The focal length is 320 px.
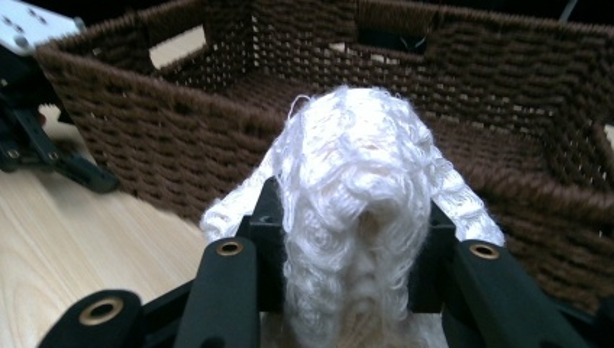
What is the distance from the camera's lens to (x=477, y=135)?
347 millimetres

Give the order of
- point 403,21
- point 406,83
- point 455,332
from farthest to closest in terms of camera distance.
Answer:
point 406,83 > point 403,21 > point 455,332

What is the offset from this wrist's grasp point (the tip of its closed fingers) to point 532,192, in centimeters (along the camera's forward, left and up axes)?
(0.1, -7.3, 0.0)

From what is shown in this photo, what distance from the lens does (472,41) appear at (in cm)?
31.4

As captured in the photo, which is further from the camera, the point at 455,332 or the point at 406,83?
the point at 406,83

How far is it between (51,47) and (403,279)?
0.258 meters

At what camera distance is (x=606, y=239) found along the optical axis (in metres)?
0.114

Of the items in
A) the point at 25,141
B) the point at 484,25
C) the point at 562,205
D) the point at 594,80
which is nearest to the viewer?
the point at 562,205

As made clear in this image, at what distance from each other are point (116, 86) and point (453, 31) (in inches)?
12.05

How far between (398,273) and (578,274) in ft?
0.348

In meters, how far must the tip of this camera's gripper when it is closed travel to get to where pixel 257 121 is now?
0.059

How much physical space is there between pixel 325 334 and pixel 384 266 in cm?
2.2

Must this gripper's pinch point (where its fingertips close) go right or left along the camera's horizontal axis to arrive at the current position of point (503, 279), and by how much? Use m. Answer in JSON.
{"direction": "right", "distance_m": 0.028}

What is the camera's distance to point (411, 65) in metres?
0.352

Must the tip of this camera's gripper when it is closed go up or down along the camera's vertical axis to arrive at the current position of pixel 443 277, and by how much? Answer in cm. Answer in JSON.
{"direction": "down", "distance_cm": 1.8}

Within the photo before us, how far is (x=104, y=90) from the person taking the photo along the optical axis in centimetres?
19.4

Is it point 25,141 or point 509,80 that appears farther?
point 509,80

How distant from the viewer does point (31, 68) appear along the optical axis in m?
0.246

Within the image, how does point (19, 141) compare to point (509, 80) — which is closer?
point (19, 141)

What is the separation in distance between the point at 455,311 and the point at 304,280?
3.4 centimetres

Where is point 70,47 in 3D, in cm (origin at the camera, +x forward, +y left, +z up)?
(22.0, 16.7, 8.9)

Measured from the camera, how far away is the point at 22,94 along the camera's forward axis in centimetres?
24.7

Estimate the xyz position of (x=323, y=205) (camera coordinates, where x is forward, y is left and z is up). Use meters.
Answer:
(0.068, -0.004, -0.007)

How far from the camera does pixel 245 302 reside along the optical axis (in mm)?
53

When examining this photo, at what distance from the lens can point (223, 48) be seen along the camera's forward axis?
372 millimetres

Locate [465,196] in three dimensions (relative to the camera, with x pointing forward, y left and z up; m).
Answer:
(0.092, -0.047, -0.007)
